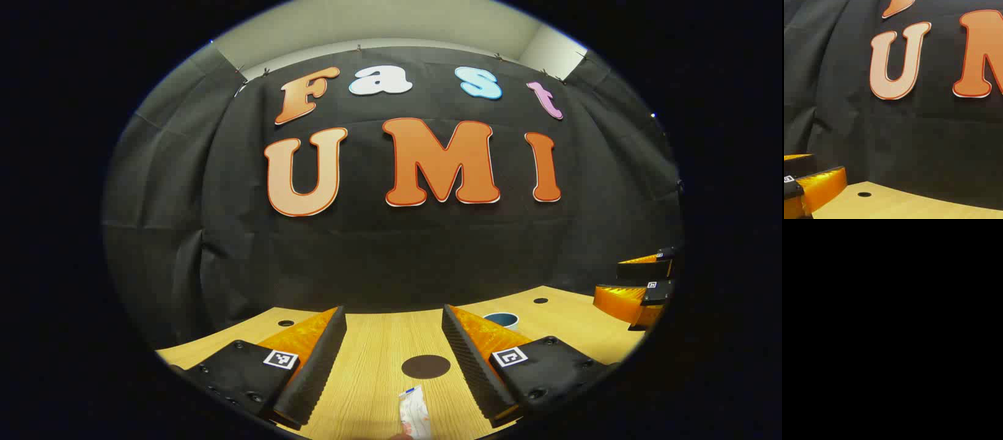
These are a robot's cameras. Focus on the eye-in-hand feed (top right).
[request] I want the one farther from the camera, the surface at (x=975, y=14) or the surface at (x=927, y=17).
[reply] The surface at (x=927, y=17).
[request] So which is further, the surface at (x=980, y=34) or the surface at (x=891, y=86)?
[reply] The surface at (x=891, y=86).
[request] i need the depth for the surface at (x=953, y=107)
I need it in cm.
[reply] 60.6 cm.
[request] Distance, the surface at (x=980, y=34) to the surface at (x=975, y=14)? I need it in cm.
[reply] 8.4 cm.
[request] From the surface at (x=953, y=107), how far is the surface at (x=927, y=17)? I need it in cm.
[reply] 37.4 cm.
[request] What depth would a depth sensor at the camera report for the surface at (x=846, y=215)? I need it in cm.
[reply] 54.3 cm.
